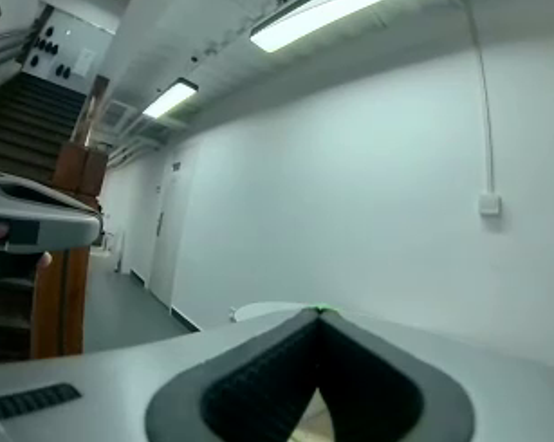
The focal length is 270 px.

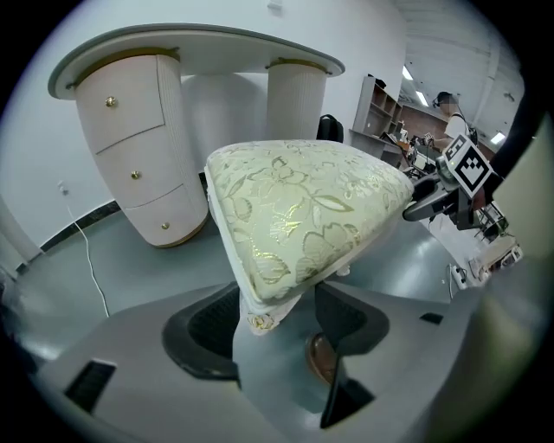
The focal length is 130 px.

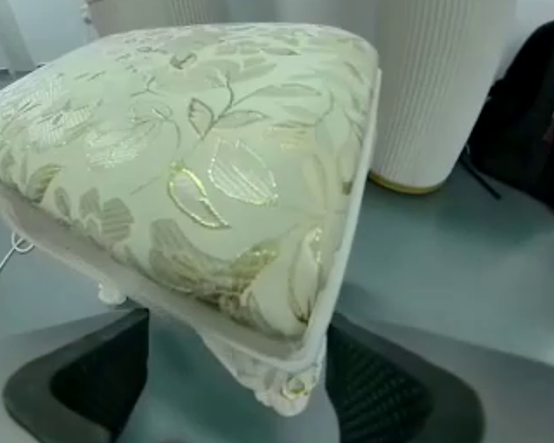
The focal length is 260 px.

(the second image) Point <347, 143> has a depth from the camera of 1.3 m.
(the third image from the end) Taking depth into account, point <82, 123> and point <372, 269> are 2.8 m apart.
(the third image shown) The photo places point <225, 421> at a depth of 0.4 m.
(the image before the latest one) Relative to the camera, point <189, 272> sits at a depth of 0.4 m.
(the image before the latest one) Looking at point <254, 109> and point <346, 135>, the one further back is point <346, 135>.
